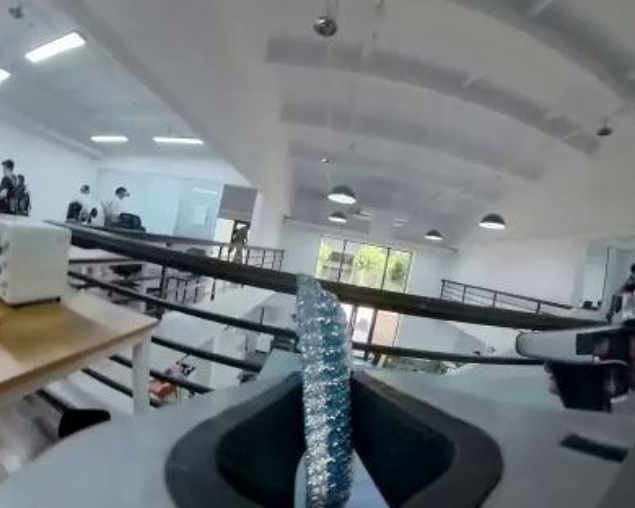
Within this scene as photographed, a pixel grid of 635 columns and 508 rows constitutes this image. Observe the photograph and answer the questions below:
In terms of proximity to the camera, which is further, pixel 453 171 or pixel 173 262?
pixel 453 171

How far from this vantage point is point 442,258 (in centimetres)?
704.5

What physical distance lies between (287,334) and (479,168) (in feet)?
17.918

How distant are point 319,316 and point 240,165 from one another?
154.87 inches

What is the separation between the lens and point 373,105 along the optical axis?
145.02 inches

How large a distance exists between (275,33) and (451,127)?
3.181 meters

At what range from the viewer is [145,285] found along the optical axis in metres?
2.257

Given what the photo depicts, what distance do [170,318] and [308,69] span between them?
3872mm

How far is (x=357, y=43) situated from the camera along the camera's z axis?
8.440 ft

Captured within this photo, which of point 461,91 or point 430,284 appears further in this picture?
point 430,284

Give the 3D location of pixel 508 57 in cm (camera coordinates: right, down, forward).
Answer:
(228.9, -237.7, 202.0)

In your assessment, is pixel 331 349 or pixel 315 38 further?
pixel 315 38

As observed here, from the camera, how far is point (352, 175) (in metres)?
6.003

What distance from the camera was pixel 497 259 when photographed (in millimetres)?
5523

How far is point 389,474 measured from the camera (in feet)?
0.221

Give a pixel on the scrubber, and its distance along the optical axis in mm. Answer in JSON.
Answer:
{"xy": [326, 386], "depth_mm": 85}

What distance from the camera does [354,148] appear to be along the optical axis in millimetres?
4934

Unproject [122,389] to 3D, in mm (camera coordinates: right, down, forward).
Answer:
(-991, 690, 973)
